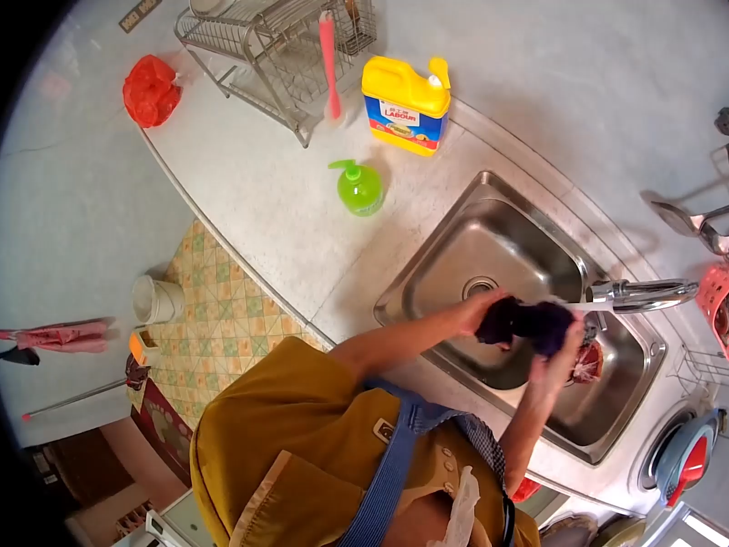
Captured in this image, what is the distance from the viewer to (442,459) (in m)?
0.218

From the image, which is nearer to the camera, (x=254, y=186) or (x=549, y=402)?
(x=549, y=402)

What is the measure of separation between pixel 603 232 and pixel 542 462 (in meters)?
0.564

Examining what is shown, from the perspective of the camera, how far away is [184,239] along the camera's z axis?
1.616 m

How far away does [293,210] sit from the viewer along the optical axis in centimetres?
58.3

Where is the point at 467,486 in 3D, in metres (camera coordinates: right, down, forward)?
(0.079, 0.186, 0.179)

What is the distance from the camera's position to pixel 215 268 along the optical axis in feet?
5.067

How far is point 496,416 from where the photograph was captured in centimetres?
47.7

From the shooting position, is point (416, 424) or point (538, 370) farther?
point (538, 370)

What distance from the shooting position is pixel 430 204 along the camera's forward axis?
0.538 metres

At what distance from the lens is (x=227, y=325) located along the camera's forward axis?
4.888 feet

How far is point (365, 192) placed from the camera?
1.593 feet

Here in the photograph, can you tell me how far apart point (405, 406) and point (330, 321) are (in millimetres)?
312

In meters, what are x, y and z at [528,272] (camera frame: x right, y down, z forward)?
(0.447, -0.001, 0.676)

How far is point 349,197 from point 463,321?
1.003 feet

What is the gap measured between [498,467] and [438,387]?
277 mm

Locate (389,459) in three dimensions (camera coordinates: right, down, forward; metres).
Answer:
(0.014, 0.147, 0.186)

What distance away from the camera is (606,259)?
462 millimetres

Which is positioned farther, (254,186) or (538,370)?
(254,186)

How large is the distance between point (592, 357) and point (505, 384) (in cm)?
33.1

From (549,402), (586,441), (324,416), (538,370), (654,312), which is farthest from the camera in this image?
(586,441)

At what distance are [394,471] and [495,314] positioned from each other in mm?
399

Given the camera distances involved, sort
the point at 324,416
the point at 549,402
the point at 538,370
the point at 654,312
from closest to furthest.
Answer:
the point at 324,416
the point at 549,402
the point at 538,370
the point at 654,312
